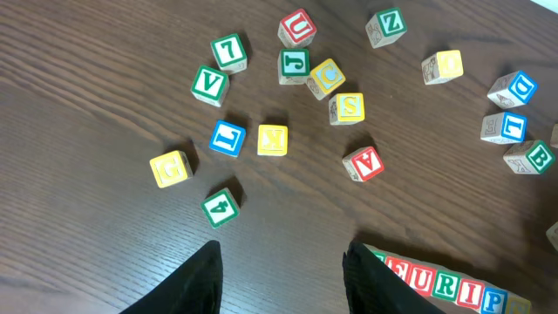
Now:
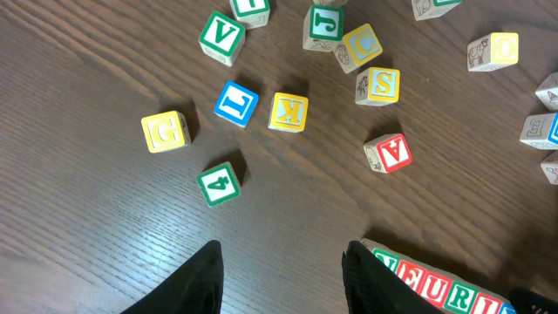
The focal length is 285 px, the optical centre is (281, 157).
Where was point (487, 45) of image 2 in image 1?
[435, 63]
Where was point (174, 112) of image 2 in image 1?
[176, 152]
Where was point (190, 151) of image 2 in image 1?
[193, 182]
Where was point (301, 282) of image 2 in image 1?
[302, 287]
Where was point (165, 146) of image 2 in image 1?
[171, 180]
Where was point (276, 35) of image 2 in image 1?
[256, 76]
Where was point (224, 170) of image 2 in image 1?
[223, 195]
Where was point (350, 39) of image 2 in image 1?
[317, 73]
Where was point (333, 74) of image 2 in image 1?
[308, 102]
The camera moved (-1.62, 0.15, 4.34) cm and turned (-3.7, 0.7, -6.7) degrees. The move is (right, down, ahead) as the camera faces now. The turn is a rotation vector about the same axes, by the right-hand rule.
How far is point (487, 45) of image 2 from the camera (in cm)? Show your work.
Match in image 1: (435, 63)
Lens distortion: small
With the camera's turn undone = (435, 63) rotated by (3.7, -0.7, 6.7) degrees = (445, 62)
Parallax in x = 445 - 487 = -42 px
Pixels from centre = 445 - 281 = 164 px
Depth = (focal length × move right - pixels from centre × move ahead) / parallax = (285 × (-1.62) - 164 × 4.34) / (-42) = (-461.7 - 711.76) / (-42) = -1173.46 / (-42) = 27.9 cm
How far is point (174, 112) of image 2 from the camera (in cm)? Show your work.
Match in image 1: (176, 152)
Lens distortion: small
With the camera's turn undone = (176, 152) rotated by (3.7, -0.7, 6.7) degrees = (174, 121)
Parallax in y = 121 - 112 = 9 px, too small to triangulate
Depth by eye ≈ 23.6 cm
